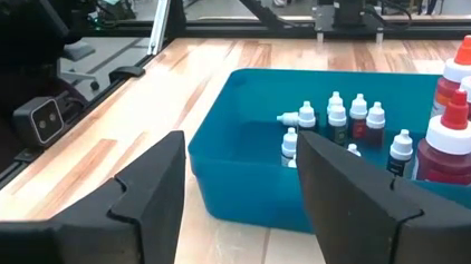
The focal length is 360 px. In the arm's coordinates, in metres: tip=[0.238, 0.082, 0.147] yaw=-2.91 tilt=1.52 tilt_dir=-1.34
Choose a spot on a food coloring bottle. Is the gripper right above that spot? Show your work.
Food coloring bottle: pixel (447, 157)
Where the gripper would land: below the picture
Error right in the picture ≈ 0.144 m
Error up in the picture ≈ 0.103 m
Picture right, in the arm's axes = (cos(yaw), sin(yaw)) = (cos(-2.91), sin(-2.91)) = (-0.973, -0.230)
Picture up, in the arm's axes = (-sin(yaw), cos(yaw)) = (0.230, -0.973)
Move = error right × picture right + error up × picture up = 0.144 × (-0.973, -0.230) + 0.103 × (0.230, -0.973) = (-0.116, -0.133) m
New position = tip + move = (0.238, 0.082) + (-0.116, -0.133) = (0.122, -0.051) m
Distance to move = √((-0.116)² + (-0.133)²) = 0.176 m
Lined up (within 0.02 m)? 0.176 ≥ 0.02, so no
